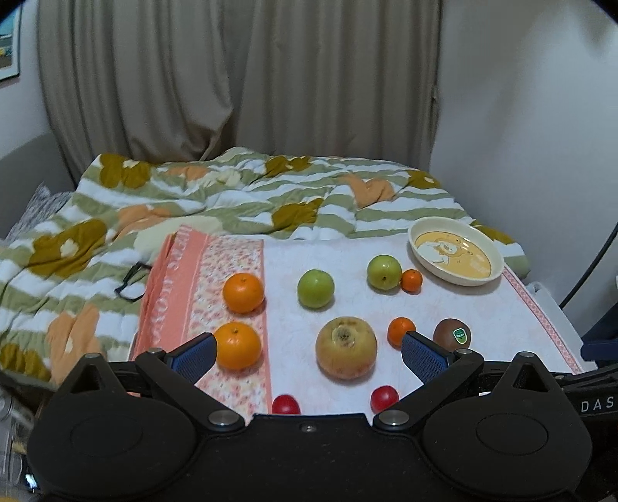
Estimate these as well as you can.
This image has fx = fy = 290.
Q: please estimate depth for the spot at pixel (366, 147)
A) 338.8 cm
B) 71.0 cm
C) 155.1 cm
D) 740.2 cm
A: C)
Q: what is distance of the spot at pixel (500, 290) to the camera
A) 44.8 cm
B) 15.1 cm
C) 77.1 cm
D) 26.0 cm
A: A)
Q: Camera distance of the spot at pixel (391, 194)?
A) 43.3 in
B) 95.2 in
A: A)
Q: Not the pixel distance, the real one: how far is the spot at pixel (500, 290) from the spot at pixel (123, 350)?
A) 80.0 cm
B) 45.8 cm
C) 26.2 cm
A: A)
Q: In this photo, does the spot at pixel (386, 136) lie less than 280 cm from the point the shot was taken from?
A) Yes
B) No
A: A)
